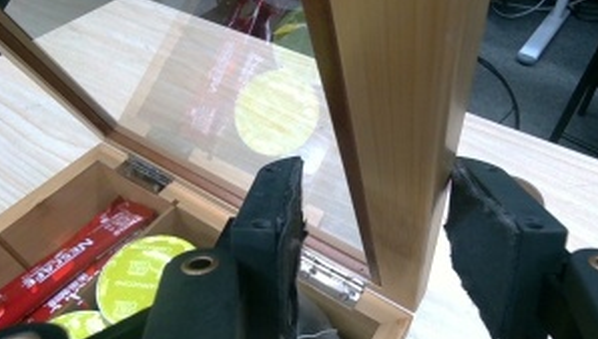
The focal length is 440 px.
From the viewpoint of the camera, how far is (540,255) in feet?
0.222

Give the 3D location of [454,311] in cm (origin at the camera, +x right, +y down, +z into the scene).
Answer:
(10.5, 9.6, 28.5)

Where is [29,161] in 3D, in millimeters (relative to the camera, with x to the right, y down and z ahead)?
(-233, -7, 400)

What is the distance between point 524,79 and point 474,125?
123.7cm

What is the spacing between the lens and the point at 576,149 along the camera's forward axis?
1.210 m

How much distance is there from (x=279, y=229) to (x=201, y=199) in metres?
0.198

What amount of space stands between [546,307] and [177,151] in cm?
21.3

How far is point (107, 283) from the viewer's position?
0.229 metres

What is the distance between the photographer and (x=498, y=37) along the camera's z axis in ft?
5.330

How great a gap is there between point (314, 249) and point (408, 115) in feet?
0.557

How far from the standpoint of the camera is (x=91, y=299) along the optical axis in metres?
0.234

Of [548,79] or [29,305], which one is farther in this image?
[548,79]

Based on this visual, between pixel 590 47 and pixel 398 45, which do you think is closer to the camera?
pixel 398 45

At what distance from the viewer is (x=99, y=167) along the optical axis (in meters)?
0.295

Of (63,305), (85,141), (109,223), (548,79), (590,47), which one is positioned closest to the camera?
(63,305)

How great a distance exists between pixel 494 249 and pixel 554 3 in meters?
2.044

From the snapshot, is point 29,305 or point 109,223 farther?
point 109,223

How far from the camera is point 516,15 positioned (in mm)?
1696

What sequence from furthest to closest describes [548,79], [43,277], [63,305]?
[548,79] → [43,277] → [63,305]

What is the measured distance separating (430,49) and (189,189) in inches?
8.95

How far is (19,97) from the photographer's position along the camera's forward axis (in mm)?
462

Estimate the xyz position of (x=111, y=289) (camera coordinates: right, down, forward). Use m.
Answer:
(-0.093, 0.060, 0.227)

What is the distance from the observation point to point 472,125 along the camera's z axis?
0.405 meters
